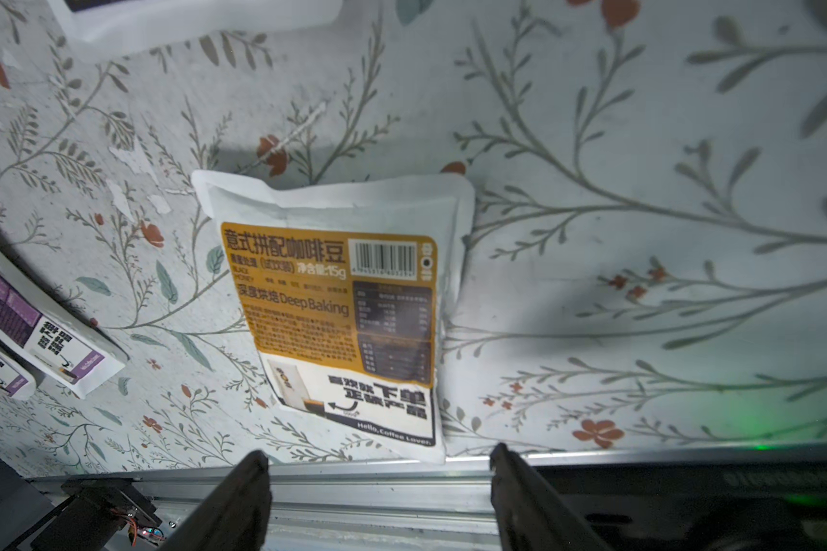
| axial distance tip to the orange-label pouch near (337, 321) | 0.046 m |
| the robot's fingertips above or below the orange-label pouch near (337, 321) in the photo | below |
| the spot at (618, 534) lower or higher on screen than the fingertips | lower |
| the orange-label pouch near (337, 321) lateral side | left |
